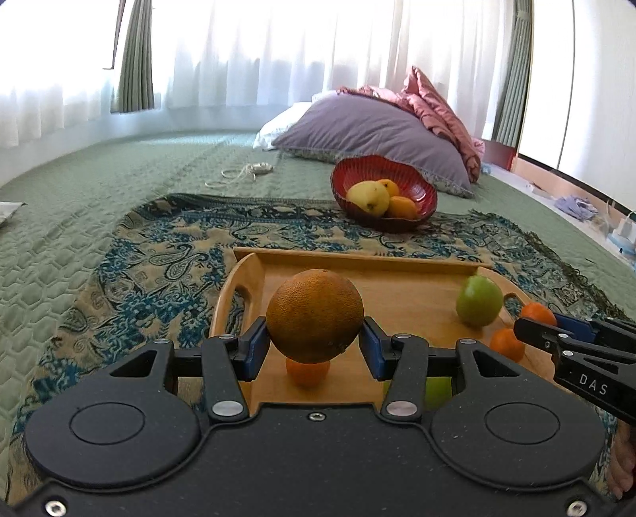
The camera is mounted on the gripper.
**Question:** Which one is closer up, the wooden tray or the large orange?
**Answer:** the large orange

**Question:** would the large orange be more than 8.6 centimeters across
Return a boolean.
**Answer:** false

